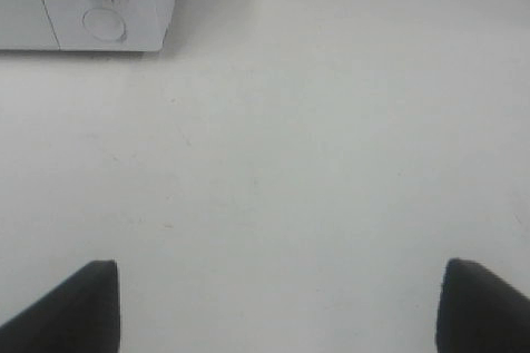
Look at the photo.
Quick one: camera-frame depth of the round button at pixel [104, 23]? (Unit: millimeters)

Roughly 488 mm.

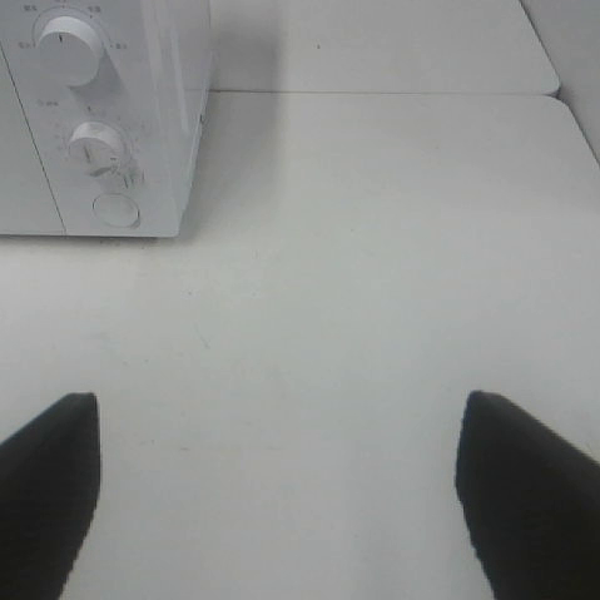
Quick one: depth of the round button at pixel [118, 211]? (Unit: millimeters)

Roughly 494 mm.

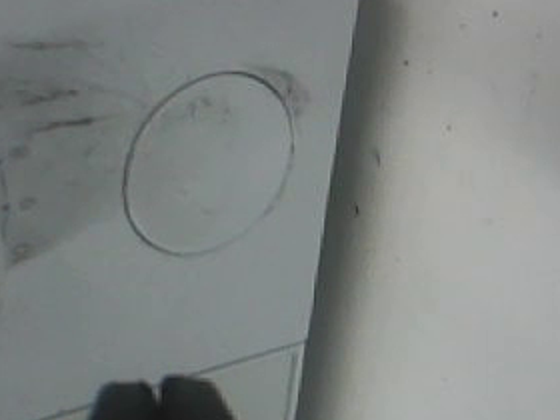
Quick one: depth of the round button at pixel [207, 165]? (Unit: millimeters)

Roughly 178 mm.

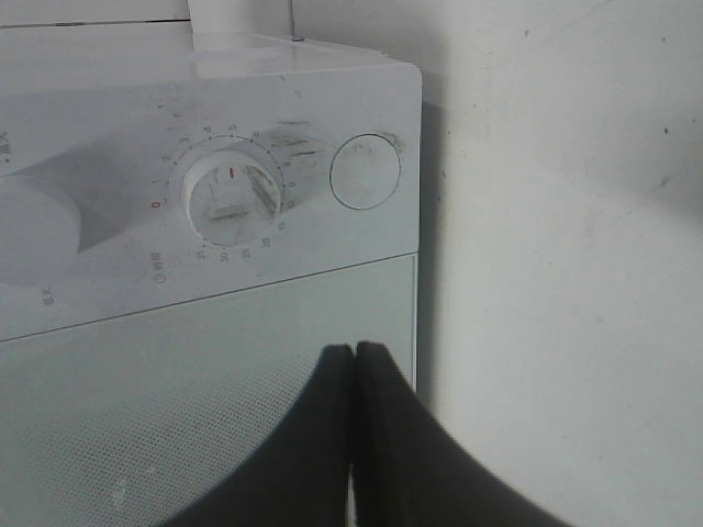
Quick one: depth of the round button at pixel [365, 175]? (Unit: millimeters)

Roughly 252 mm.

